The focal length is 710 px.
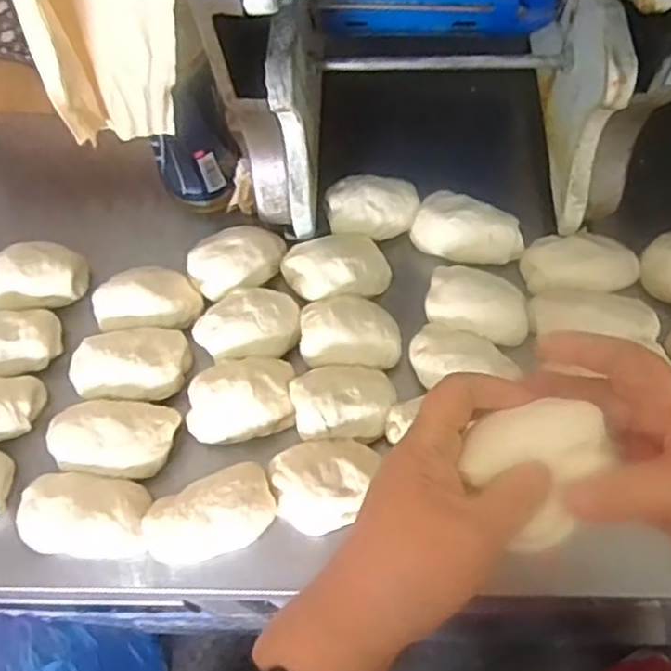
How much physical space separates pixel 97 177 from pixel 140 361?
210 millimetres

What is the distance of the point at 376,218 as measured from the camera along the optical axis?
573 millimetres

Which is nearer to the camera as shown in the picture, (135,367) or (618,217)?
(135,367)

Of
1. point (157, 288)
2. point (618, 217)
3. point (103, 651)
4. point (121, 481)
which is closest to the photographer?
point (121, 481)

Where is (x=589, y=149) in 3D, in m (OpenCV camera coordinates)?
(0.185, -0.135, 0.507)

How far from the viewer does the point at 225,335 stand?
1.743 ft

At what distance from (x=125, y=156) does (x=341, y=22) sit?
22.7 centimetres

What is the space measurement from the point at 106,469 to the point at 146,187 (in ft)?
0.85

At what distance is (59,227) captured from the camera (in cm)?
63.5

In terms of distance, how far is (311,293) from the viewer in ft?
1.81

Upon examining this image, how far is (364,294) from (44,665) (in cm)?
63.3

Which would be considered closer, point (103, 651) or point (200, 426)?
point (200, 426)

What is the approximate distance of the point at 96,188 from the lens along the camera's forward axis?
642 mm

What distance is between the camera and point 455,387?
316mm

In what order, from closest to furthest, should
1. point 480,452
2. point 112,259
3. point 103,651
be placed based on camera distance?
point 480,452 → point 112,259 → point 103,651

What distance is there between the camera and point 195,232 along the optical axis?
619mm

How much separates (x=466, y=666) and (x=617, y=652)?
247mm

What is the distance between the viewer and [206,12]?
1.273ft

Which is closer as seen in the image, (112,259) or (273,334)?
(273,334)

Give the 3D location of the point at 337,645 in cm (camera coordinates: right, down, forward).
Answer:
(0.1, 11.9, 27.0)

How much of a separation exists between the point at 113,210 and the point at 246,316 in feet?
0.62

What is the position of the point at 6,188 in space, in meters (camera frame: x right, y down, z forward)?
(-0.295, -0.131, 0.663)

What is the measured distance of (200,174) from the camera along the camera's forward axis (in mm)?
585
